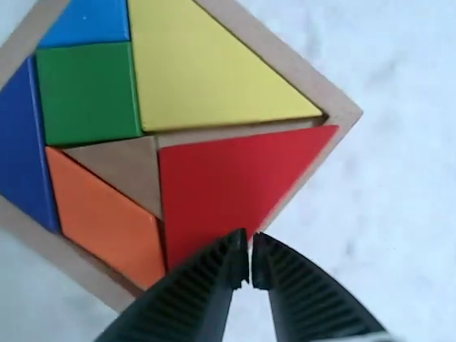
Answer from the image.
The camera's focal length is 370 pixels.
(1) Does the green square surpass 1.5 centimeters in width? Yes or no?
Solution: Yes
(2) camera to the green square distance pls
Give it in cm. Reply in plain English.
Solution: Its depth is about 13.8 centimeters.
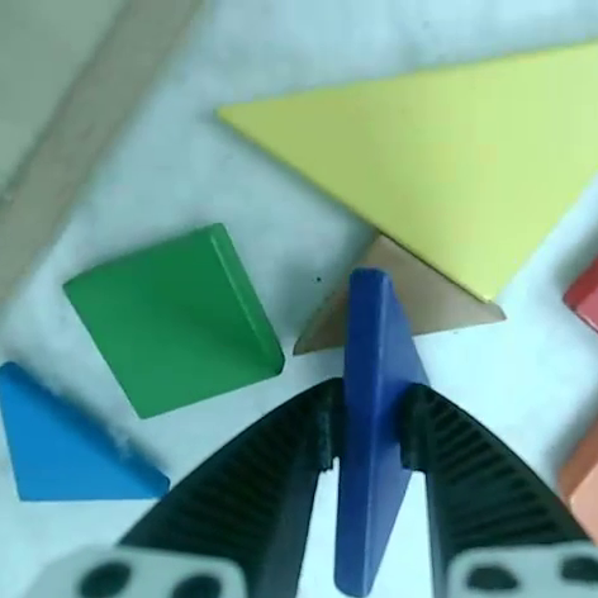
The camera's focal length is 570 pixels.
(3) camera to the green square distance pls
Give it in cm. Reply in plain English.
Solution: Its depth is about 12.0 centimeters.
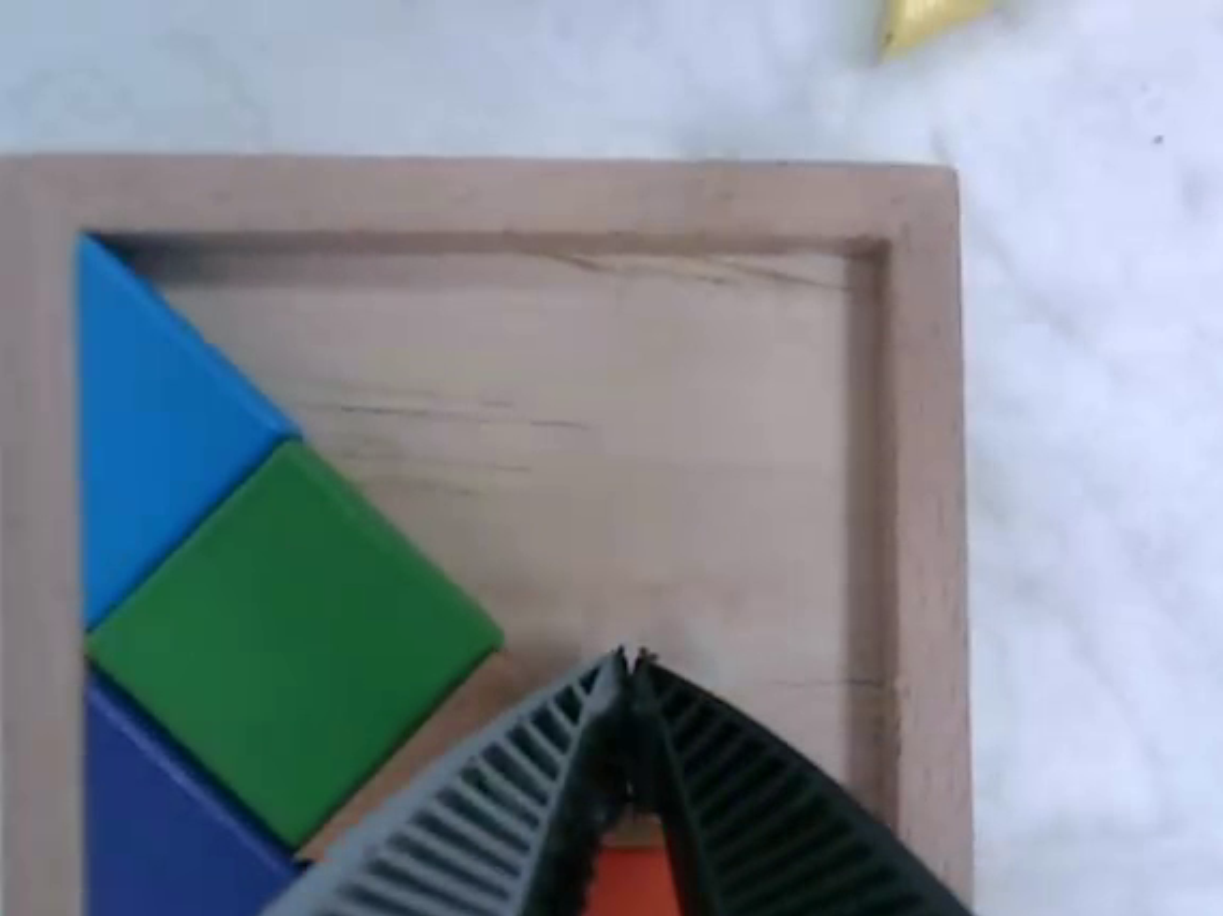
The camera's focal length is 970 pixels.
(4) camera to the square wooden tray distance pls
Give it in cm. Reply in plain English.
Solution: Its depth is about 11.9 centimeters.
